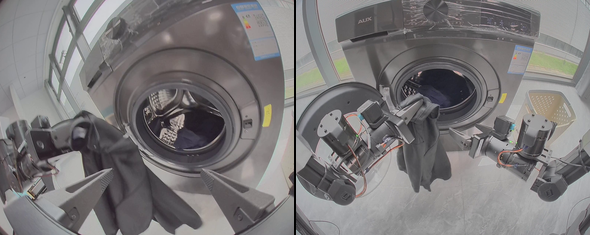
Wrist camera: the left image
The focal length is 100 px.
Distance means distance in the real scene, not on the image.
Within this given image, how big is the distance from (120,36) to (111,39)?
1.31 inches

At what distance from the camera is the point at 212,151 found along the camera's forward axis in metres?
0.265

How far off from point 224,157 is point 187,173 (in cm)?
17.9

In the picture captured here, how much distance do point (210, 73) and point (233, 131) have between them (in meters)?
0.149

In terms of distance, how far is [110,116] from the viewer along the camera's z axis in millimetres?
385

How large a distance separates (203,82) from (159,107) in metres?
0.443

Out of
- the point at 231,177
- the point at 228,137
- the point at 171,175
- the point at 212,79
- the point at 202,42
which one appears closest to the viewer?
the point at 202,42

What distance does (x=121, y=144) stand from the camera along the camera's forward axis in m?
0.341

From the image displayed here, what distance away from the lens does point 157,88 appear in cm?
22.3

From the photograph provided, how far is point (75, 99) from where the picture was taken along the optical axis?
2.075 m

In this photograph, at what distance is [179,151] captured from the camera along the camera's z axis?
15.30 inches

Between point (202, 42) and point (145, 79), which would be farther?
point (145, 79)

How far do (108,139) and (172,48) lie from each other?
332 mm

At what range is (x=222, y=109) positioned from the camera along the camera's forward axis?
0.169 meters

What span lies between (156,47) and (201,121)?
44.2 cm

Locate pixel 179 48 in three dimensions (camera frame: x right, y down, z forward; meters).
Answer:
(0.059, -0.133, 0.154)

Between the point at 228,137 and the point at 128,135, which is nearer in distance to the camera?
the point at 228,137

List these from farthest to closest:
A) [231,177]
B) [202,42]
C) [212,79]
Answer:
[231,177] → [212,79] → [202,42]

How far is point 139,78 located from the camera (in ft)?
0.778

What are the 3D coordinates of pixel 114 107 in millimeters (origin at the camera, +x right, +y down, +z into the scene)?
(-119, -36, 342)

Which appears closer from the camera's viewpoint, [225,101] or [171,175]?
[225,101]

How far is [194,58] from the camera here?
0.497 ft

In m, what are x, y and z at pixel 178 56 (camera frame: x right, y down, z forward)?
(0.060, -0.121, 0.164)
